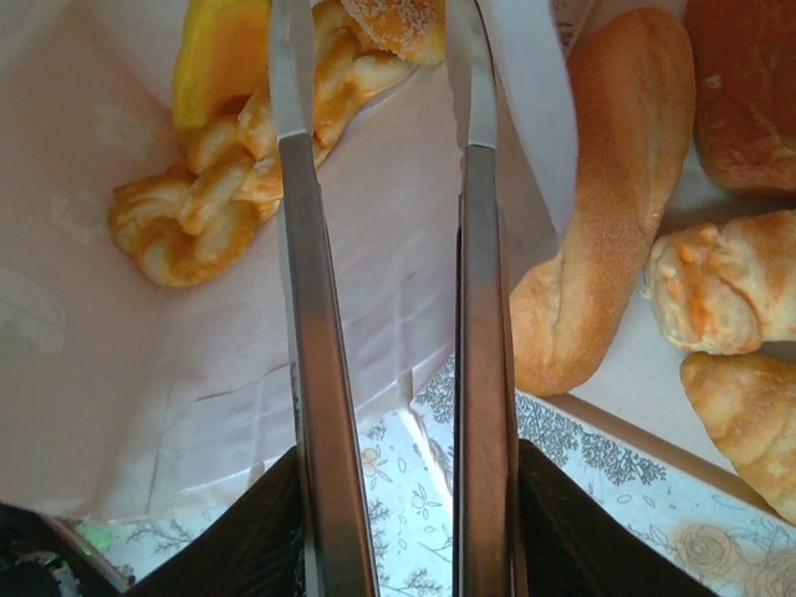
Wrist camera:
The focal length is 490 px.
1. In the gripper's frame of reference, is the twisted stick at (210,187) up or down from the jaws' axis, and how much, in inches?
Up 0.9 inches
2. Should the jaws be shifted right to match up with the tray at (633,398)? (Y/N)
Y
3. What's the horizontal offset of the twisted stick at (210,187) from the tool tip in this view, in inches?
Left 3.2 inches
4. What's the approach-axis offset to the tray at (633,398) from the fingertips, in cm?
13.5 centimeters
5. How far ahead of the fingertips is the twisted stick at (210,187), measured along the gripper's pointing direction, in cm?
13.2 centimeters
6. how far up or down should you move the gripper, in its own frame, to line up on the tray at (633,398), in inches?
Down 3.5 inches
